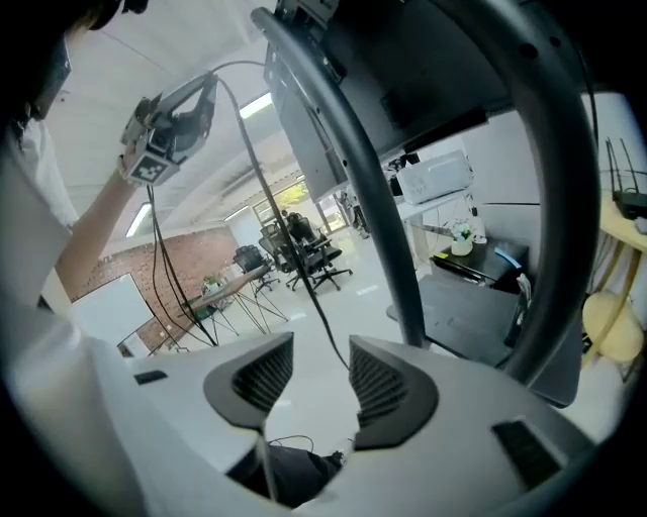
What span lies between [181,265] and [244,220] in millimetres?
2483

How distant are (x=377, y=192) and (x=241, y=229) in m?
5.690

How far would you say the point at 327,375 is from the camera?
95.7cm

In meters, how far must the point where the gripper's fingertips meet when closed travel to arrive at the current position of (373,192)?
0.182

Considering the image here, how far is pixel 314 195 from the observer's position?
0.578 meters

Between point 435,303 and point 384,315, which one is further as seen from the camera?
point 384,315

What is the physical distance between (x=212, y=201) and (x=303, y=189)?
2.876 m

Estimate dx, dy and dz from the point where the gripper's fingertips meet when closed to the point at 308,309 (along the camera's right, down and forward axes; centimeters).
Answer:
(-18.4, 61.6, 180.1)

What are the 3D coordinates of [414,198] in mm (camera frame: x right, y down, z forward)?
(609, -397, 893)

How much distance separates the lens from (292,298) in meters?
2.414

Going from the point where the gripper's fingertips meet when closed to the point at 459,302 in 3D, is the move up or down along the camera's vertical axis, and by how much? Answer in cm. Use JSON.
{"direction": "down", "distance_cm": 6.5}

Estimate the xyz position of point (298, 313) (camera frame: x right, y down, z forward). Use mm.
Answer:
(-327, 735, 1927)

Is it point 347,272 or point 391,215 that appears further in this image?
point 347,272

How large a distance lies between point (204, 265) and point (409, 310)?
218.35 inches

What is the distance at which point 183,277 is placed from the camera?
351.8cm

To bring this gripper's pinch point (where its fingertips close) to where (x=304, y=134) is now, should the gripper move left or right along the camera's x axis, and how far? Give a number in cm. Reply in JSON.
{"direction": "left", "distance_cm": 6.0}

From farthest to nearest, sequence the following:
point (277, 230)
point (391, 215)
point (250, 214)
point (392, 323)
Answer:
point (250, 214), point (277, 230), point (392, 323), point (391, 215)

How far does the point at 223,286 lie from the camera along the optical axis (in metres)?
1.529

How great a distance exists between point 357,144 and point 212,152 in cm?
342.6

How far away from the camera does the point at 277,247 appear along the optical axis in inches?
97.14

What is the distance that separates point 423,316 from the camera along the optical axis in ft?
0.828

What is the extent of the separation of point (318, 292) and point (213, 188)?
389.9 cm

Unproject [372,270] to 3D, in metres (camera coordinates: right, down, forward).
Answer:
(0.688, 0.174, 2.085)

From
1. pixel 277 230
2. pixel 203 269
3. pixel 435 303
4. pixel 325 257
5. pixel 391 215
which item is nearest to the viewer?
pixel 391 215

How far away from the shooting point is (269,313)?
224.9cm

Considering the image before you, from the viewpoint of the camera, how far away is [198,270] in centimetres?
395.2

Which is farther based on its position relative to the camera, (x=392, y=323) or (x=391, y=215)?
(x=392, y=323)
